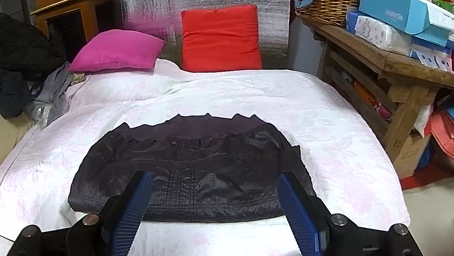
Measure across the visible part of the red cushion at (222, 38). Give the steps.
Real size ≈ 39.5 cm
Opposite edges: (183, 41), (257, 36)
Apparent size = √((257 - 183)² + (41 - 36)²) = 74 px
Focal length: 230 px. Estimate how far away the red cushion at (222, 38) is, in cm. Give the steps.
Distance from the camera = focal length × real size / apparent size = 230 × 39.5 / 74 = 122.8 cm
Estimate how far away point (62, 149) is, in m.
0.623
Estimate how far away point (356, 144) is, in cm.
57.5
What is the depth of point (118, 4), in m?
1.177
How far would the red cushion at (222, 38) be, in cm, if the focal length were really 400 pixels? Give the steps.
Distance from the camera = focal length × real size / apparent size = 400 × 39.5 / 74 = 213.5 cm
